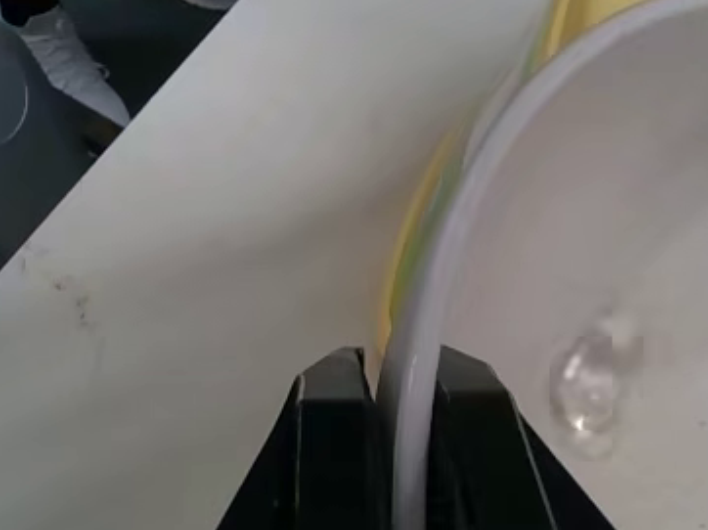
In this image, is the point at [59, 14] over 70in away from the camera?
No.
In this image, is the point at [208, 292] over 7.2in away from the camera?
Yes.
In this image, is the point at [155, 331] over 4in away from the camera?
Yes.
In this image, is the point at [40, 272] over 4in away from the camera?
Yes.
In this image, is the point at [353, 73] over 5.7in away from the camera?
Yes.
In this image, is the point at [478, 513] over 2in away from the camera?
Yes.
